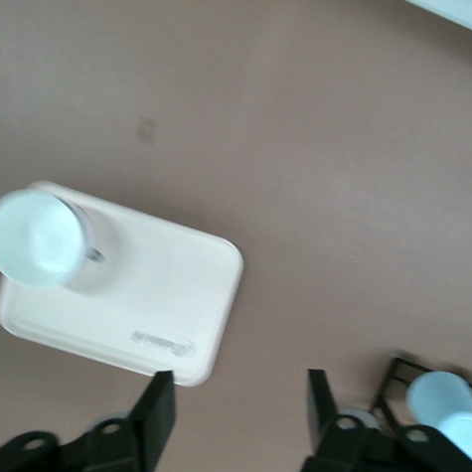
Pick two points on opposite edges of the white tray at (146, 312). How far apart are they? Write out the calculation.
Physical size ≈ 22.2 cm
Edge pixels: (95, 358), (141, 213)
Apparent size = √((141 − 95)² + (358 − 213)²) = 152 px
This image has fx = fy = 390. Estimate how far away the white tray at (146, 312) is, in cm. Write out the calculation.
Distance = focal length × physical size ÷ apparent size = 390 × 22.2 ÷ 152 = 57.0 cm
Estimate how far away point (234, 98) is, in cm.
50.8
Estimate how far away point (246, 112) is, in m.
0.510
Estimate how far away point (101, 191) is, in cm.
52.3
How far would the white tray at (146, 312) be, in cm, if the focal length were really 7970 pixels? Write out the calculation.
Distance = focal length × physical size ÷ apparent size = 7970 × 22.2 ÷ 152 = 1164.0 cm
